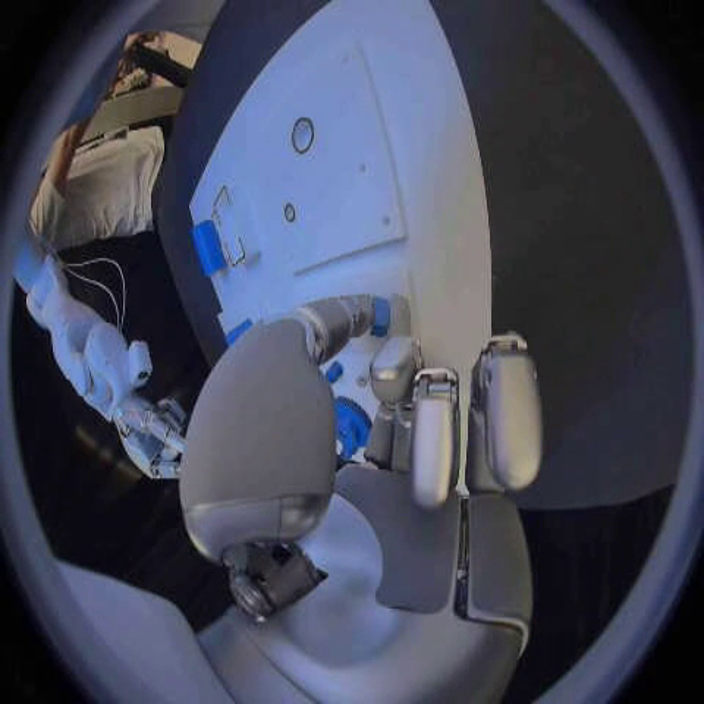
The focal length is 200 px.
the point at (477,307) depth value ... 10.5 centimeters.
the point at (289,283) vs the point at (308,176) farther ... The point at (289,283).
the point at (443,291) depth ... 11.2 centimeters.
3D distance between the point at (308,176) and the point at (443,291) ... 11.3 centimeters.
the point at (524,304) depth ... 9.2 centimeters.
